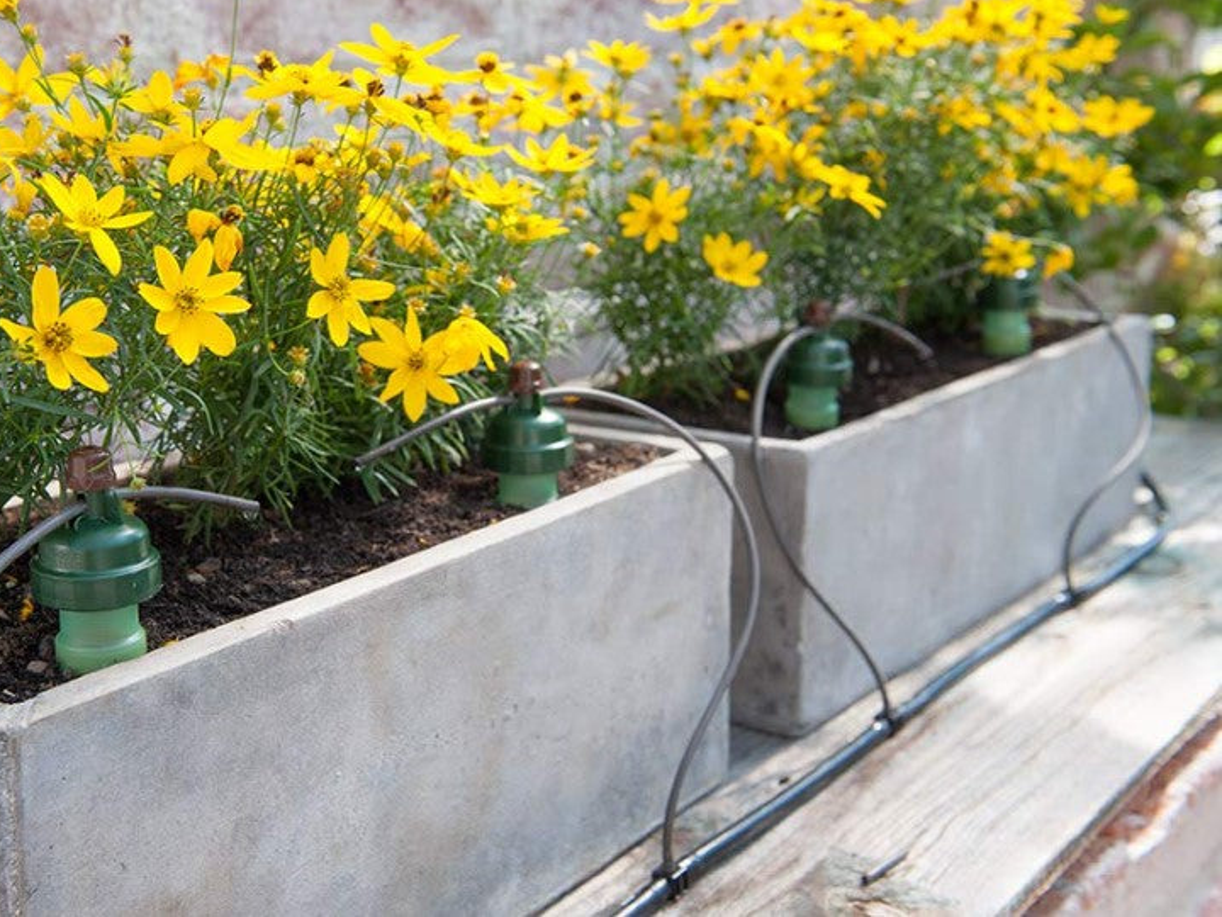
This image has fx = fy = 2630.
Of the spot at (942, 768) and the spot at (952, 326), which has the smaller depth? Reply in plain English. The spot at (942, 768), by the look of it.
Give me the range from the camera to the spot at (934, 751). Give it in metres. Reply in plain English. Depth: 1.3 m.
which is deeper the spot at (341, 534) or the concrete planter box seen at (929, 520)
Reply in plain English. The concrete planter box seen at (929, 520).
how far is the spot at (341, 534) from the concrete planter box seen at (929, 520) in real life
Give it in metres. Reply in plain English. It's about 0.4 m.
